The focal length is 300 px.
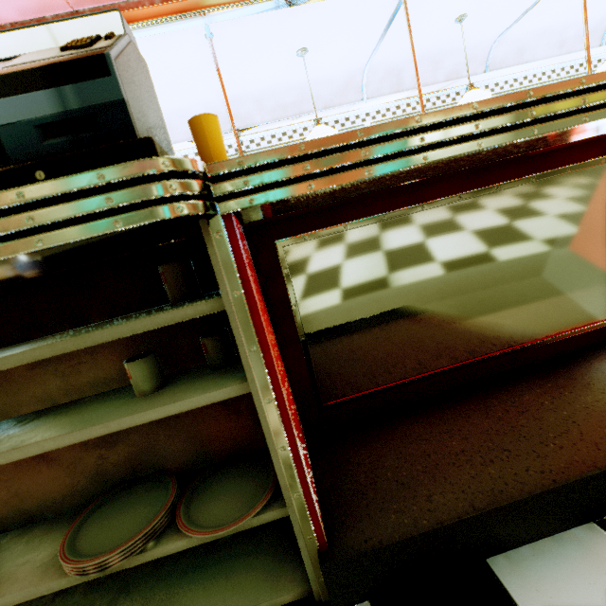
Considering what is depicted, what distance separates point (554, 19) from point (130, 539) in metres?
7.01

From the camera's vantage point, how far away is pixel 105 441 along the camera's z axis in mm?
972

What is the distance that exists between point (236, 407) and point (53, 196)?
75 centimetres

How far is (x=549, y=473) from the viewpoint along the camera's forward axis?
2.84 feet

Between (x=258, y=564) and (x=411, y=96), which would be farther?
(x=411, y=96)

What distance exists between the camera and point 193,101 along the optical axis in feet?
13.1

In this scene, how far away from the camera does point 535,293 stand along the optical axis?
1256mm

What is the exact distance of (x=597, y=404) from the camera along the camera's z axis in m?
1.07

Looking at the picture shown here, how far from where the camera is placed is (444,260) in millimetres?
1112

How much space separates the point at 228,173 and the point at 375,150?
0.32m

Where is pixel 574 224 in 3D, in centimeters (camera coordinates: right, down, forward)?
(103, -30, 115)

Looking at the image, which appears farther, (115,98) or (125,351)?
(125,351)

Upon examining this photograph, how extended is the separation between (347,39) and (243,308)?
4240mm

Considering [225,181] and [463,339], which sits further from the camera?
[463,339]

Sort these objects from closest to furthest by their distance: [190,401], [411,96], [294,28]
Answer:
[190,401], [294,28], [411,96]

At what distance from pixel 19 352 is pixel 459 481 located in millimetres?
1204

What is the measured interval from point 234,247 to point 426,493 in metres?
0.89

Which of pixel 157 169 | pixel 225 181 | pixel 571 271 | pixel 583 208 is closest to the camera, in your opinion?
pixel 157 169

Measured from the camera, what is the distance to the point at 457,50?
173 inches

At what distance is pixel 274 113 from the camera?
4414mm

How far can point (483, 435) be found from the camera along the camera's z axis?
107cm

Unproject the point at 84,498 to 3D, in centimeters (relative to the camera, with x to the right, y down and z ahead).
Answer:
(-72, 64, 99)

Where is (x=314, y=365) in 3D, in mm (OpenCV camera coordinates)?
(47, 251, 1207)
